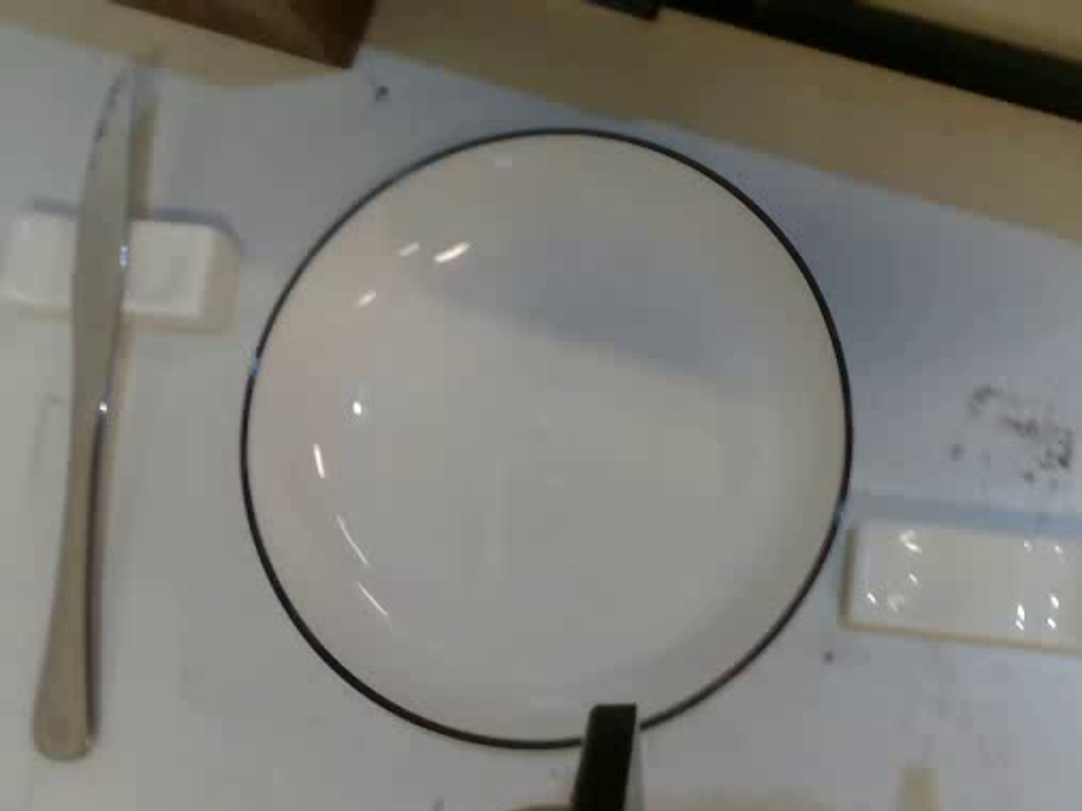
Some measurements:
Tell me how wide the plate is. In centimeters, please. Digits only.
17.8
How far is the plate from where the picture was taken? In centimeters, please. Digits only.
39.7
